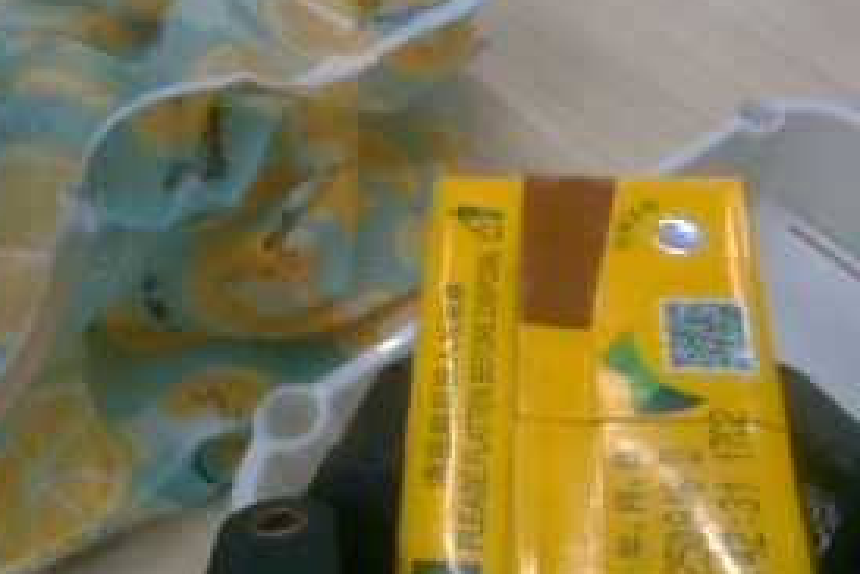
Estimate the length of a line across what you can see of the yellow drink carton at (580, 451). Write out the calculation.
True span ≈ 4.1 cm
Endpoints: (407, 449), (789, 454)
Span in the image = √((789 − 407)² + (454 − 449)²) = 382 px
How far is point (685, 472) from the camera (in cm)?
7.0
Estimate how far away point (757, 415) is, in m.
0.073
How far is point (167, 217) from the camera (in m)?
0.134
